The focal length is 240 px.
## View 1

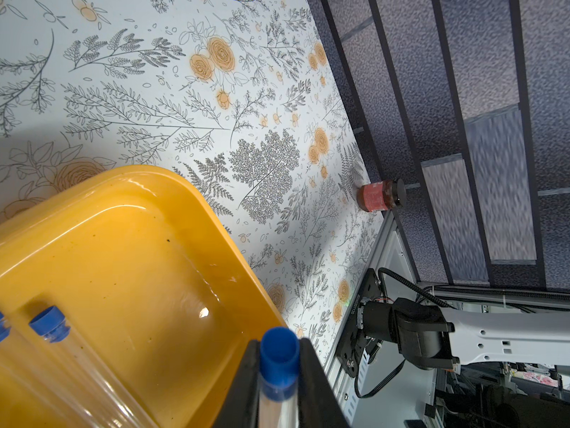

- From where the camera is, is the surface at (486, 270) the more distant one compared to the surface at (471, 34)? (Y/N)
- Y.
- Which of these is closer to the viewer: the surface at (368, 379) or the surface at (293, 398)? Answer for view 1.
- The surface at (293, 398).
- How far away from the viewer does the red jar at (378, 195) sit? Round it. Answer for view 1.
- 49 cm.
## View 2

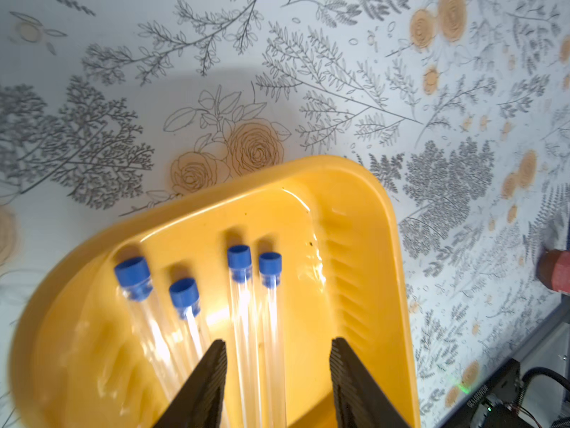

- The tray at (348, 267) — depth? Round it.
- 17 cm.
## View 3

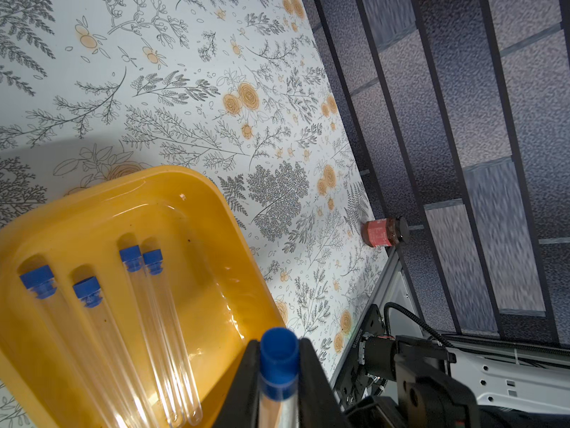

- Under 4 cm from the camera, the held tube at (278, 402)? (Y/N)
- N.
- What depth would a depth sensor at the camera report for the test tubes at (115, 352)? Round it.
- 19 cm.
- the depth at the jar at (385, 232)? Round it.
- 51 cm.
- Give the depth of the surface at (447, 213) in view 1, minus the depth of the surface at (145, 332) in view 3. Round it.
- 40 cm.
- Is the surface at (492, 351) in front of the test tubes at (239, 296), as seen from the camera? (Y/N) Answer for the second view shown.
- N.
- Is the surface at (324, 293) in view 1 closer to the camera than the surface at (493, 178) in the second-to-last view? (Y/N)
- N.
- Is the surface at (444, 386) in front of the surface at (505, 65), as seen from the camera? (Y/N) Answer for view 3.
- Y.
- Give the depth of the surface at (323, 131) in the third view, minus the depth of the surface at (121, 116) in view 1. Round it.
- 30 cm.
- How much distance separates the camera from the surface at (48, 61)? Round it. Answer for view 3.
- 19 cm.
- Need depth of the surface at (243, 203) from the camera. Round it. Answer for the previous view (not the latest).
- 16 cm.
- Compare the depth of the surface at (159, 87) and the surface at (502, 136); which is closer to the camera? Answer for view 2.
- The surface at (159, 87).
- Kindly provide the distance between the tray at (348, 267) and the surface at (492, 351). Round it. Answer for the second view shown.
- 35 cm.
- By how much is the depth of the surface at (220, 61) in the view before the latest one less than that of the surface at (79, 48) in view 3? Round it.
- 7 cm.
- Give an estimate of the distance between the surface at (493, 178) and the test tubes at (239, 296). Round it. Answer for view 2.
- 31 cm.
